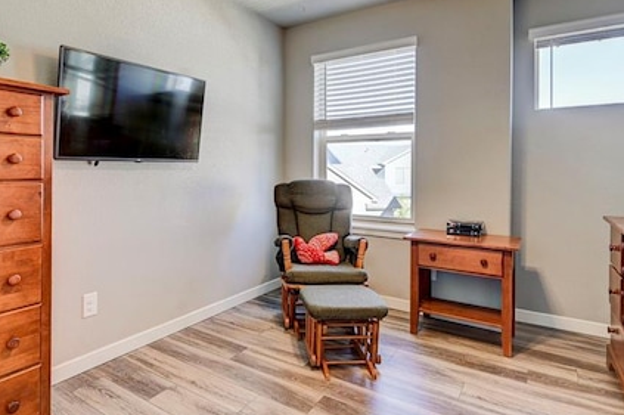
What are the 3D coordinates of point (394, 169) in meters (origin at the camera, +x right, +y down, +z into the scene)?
(0.72, -0.35, 3.62)

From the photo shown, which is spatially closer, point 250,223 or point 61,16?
point 61,16

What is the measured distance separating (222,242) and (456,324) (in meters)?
1.94

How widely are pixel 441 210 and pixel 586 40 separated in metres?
1.59

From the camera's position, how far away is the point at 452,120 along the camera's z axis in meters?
3.26

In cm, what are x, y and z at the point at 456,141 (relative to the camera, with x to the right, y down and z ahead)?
(113, -54, 326)

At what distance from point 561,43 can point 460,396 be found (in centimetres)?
262

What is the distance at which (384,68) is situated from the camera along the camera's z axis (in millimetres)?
3538

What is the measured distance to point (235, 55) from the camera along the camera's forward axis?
329 centimetres

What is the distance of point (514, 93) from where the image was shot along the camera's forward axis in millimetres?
3239

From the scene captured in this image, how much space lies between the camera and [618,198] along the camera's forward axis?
301 cm

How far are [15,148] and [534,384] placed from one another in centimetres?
282

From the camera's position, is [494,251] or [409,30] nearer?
[494,251]

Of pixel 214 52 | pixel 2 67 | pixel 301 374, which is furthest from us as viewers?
pixel 214 52

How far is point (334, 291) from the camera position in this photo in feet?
8.40

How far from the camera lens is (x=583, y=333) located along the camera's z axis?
3.15m

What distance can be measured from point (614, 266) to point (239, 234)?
8.38 ft

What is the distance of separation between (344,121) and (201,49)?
57.4 inches

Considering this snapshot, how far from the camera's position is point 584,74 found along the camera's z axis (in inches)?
121

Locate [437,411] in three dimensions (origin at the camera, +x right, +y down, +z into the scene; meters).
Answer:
(0.60, 0.99, 2.10)

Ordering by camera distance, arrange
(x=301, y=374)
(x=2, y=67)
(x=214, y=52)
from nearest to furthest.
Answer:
1. (x=2, y=67)
2. (x=301, y=374)
3. (x=214, y=52)

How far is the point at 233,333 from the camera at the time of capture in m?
2.92

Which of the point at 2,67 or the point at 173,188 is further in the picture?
the point at 173,188
